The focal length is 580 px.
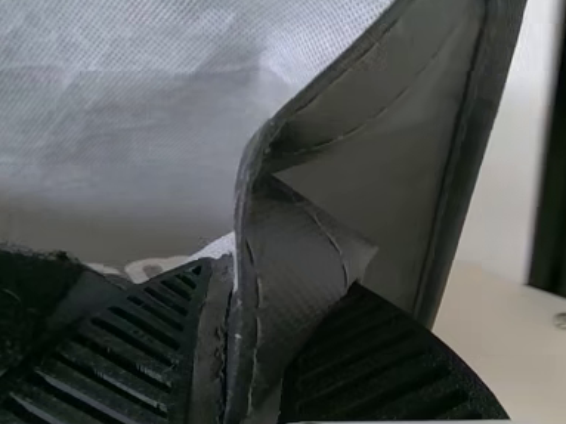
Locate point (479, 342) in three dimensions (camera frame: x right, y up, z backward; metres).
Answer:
(0.145, -0.096, -0.421)

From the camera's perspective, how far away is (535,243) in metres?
0.408

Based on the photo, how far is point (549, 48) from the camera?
11.88 inches

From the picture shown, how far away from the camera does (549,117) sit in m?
0.331

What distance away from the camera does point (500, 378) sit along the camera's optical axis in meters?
0.398

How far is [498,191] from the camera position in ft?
1.292

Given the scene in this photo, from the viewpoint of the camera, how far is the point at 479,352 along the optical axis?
41.6 cm

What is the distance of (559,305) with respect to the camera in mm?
426

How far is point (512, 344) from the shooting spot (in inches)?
16.28

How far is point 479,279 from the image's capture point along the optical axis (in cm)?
45.7

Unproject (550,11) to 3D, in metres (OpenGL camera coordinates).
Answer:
(0.133, 0.100, -0.288)
